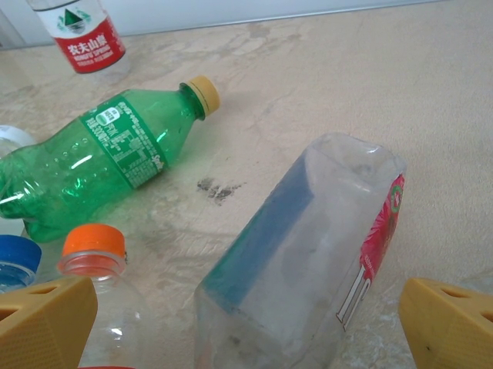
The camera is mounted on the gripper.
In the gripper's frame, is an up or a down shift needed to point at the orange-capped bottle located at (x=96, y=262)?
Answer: Down
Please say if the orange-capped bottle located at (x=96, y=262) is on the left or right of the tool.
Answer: Left
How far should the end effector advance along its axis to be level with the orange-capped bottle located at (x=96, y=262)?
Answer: 5 cm
